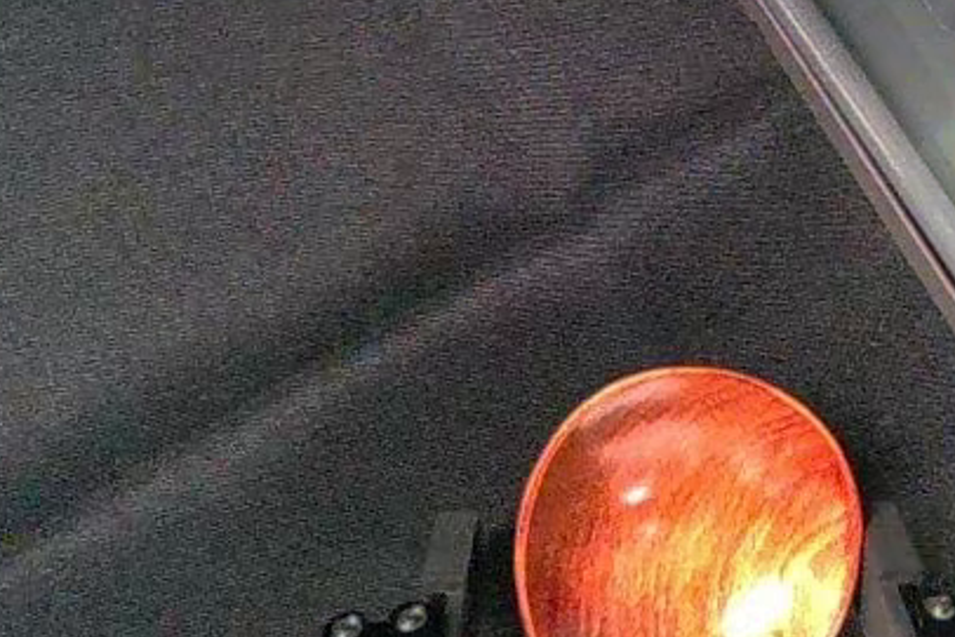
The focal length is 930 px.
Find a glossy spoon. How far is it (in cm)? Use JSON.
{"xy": [690, 506], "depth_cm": 17.9}
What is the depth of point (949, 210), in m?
0.192
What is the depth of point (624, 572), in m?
0.177
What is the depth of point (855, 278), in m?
0.205
